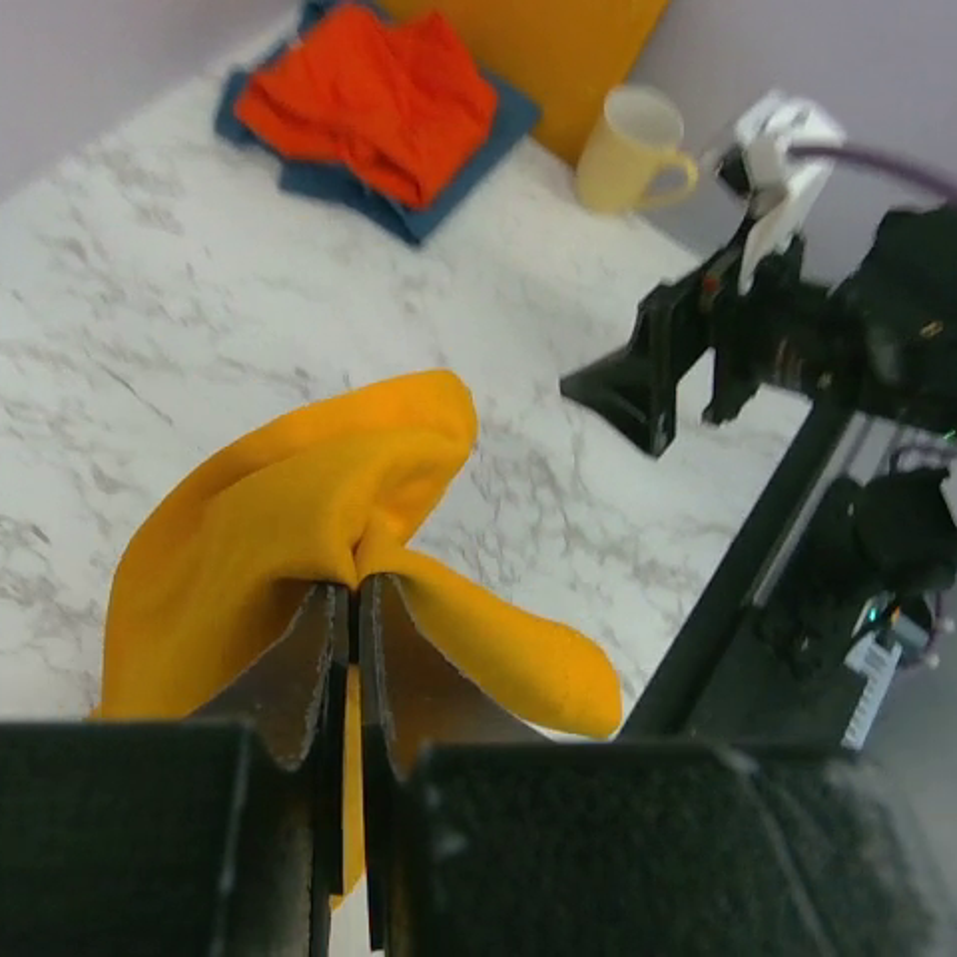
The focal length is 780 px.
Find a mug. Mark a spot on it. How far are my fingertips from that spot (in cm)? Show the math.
Where the fingertips would meet: pixel (355, 579), depth ~ 14.9 cm
Mug: pixel (635, 140), depth ~ 76.8 cm
Ahead = object depth - fingertip depth = 76.8 - 14.9 = 61.9 cm
Right of the fingertips ~ 26.9 cm
Down from the fingertips ~ -35.6 cm
Straight-line distance = sqrt(ahead**2 + right**2 + down**2) = sqrt(61.9**2 + 26.9**2 + (-35.6)**2) = 76.3 cm
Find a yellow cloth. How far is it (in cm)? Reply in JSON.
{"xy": [319, 497], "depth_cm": 15.3}
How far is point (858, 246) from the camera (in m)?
0.775
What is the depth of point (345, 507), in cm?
15.0
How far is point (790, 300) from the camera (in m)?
0.372
